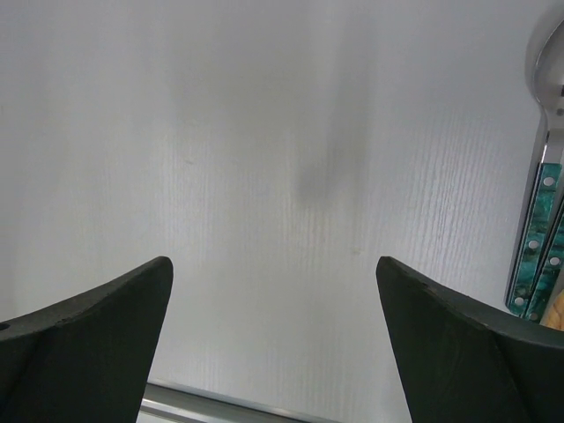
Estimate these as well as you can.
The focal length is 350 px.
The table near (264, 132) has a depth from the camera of 281 millimetres.
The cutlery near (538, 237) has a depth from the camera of 248 millimetres.
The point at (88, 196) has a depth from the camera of 336 millimetres.
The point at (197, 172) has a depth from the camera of 303 millimetres.
